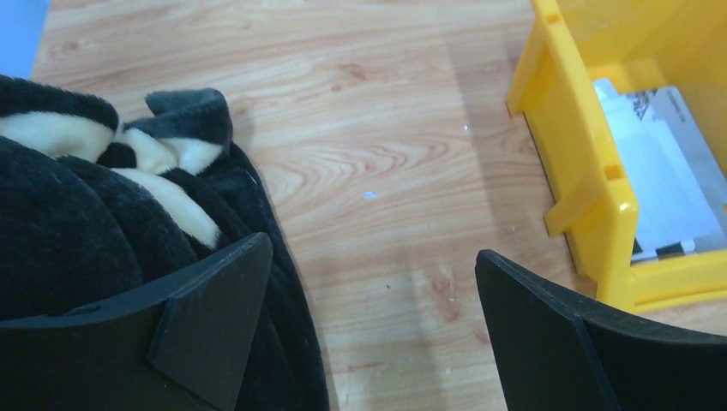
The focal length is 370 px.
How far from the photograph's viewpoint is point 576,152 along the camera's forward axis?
0.627 feet

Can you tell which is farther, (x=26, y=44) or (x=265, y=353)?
(x=26, y=44)

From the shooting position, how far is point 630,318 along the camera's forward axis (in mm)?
80

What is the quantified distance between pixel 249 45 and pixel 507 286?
292 mm

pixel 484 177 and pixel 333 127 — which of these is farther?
pixel 333 127

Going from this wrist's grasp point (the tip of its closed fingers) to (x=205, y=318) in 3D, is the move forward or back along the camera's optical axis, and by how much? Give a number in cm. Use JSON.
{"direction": "back", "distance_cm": 5.0}

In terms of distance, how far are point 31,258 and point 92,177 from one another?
0.068m

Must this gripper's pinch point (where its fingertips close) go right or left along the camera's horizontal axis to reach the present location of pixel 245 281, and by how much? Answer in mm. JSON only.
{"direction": "left", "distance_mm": 43}

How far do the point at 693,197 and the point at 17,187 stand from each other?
0.314m

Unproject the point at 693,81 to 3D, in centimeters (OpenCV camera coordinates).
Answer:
(20.4, -8.1, 23.1)

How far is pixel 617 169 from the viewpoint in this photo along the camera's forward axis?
6.07 inches

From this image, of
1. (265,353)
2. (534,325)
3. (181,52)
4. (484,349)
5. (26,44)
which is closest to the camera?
(534,325)

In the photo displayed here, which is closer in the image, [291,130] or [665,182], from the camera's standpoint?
[665,182]

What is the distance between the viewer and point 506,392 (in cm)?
11.7

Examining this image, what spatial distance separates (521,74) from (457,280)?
134mm

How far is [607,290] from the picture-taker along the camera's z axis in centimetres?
16.8

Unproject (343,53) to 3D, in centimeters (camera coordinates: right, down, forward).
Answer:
(-2.1, -12.5, 29.6)

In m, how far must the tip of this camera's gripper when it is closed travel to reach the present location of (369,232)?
0.088

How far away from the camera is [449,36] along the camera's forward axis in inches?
11.43

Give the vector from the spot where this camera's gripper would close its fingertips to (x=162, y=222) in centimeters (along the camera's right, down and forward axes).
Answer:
(-8.8, -1.3, 0.8)

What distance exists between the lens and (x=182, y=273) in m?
0.122

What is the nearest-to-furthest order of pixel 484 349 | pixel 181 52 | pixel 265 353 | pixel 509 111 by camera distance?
pixel 265 353, pixel 484 349, pixel 509 111, pixel 181 52

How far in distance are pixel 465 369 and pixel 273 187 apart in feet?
0.548

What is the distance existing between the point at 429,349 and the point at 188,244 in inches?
5.41

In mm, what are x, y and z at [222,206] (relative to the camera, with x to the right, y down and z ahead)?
(-87, -2, 219)

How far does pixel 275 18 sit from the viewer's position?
0.319 metres

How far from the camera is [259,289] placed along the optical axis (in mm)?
148
